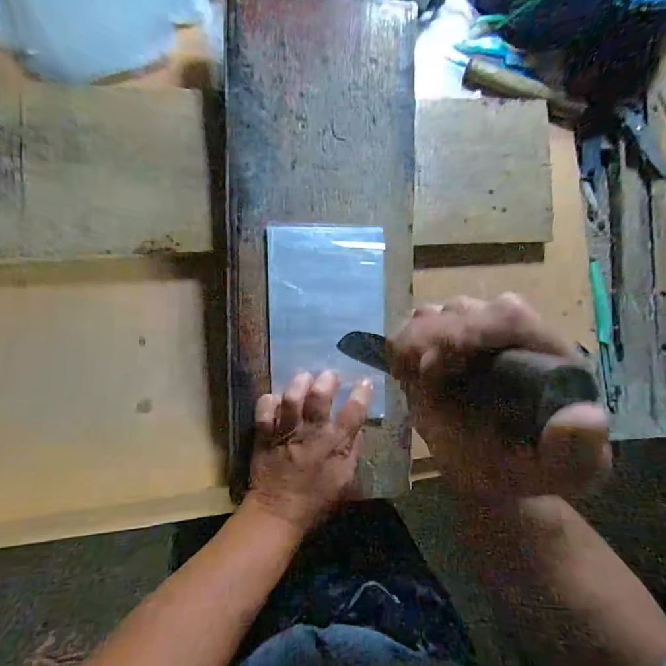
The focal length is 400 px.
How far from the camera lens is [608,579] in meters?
0.265

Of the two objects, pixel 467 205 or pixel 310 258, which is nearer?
pixel 310 258

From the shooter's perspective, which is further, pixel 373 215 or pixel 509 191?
pixel 509 191

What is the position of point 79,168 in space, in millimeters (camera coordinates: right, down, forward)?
(-234, -152, 368)

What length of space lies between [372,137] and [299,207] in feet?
0.318

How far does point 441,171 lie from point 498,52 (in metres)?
0.170

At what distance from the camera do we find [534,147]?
44.8 cm

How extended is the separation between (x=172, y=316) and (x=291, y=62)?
0.865 ft

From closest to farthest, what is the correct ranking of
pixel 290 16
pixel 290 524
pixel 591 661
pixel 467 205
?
pixel 591 661 < pixel 290 524 < pixel 290 16 < pixel 467 205

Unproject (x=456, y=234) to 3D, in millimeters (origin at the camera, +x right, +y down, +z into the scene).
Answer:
(132, -106, 427)

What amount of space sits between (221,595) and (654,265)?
1.904ft

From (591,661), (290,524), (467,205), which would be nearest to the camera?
(591,661)

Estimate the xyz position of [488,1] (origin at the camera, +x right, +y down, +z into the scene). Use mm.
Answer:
(176, -375, 452)

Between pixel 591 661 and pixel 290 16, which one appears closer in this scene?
pixel 591 661

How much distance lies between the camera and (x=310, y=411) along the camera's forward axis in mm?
345

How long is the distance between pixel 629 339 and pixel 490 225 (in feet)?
0.787

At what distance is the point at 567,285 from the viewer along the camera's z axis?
0.485m

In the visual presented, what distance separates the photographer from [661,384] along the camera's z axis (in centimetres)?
48.5

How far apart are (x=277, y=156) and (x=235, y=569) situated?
1.151 ft

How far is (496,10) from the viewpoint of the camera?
1.482ft

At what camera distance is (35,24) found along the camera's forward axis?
0.397 m

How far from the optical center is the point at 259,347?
1.249 ft

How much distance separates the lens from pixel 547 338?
0.164 m
